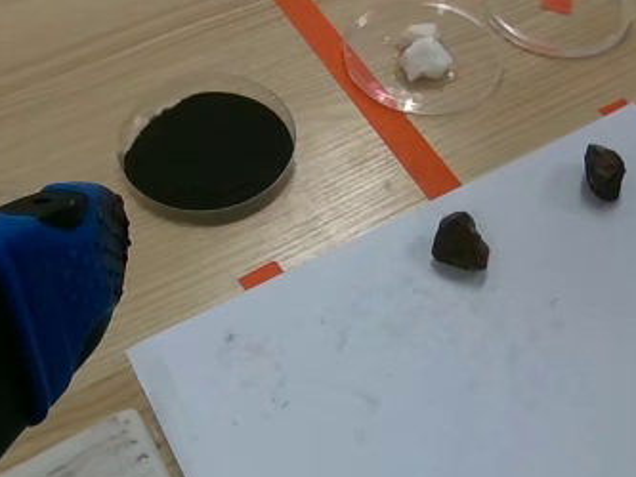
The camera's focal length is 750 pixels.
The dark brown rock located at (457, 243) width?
About 0.9 inches, judging by the image.
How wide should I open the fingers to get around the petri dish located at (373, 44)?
roughly 3.5 inches
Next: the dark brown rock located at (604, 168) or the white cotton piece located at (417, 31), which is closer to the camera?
I'd say the dark brown rock.
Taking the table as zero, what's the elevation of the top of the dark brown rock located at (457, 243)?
It reaches 0.8 inches.
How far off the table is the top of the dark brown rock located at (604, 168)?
It reaches 0.7 inches.
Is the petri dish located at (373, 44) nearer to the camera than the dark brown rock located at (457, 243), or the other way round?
The dark brown rock is the nearer one.
